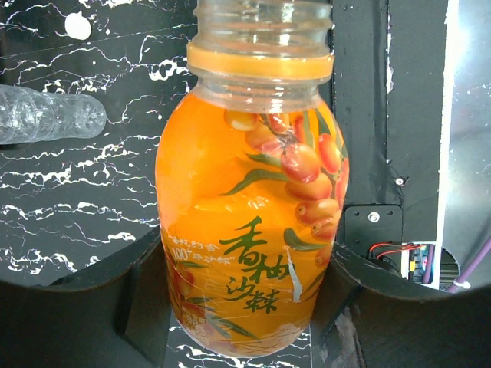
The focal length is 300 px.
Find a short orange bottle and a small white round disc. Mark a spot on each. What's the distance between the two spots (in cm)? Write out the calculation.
Short orange bottle: at (245, 207), depth ~ 8.0 cm
Small white round disc: at (78, 26), depth ~ 42.1 cm
Offset across the image ~ 33.4 cm
Depth offset = 42.1 - 8.0 = 34.1 cm
Distance = sqrt(offset across the image**2 + depth offset**2) = sqrt(33.4**2 + 34.1**2) = 47.7 cm
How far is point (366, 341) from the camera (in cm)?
7.3
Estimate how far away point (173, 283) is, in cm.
10.4
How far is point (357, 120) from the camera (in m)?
0.37
